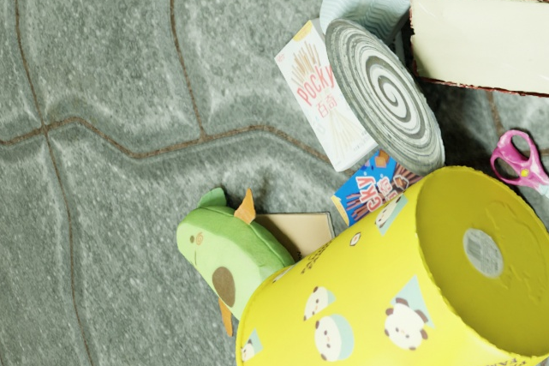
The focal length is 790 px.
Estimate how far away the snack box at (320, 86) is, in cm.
88.6
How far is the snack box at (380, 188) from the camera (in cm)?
85.4
